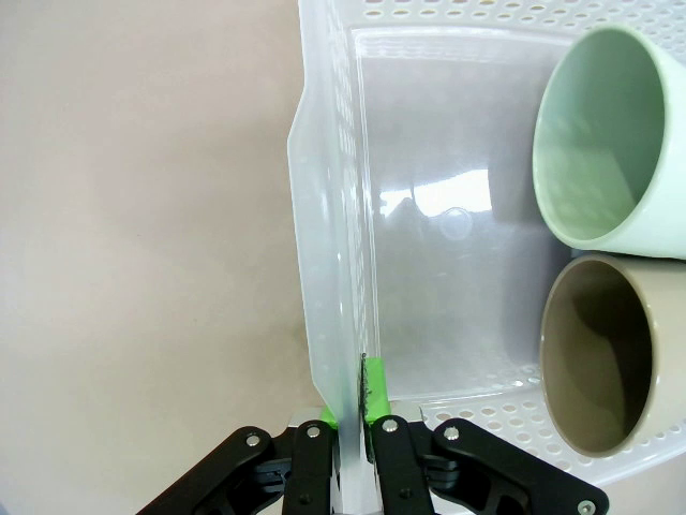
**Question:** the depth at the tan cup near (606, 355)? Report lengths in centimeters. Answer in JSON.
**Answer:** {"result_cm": 16.0}

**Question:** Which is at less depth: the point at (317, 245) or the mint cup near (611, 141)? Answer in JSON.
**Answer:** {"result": "point at (317, 245)"}

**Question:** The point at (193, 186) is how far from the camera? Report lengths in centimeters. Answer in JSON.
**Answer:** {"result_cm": 17.3}

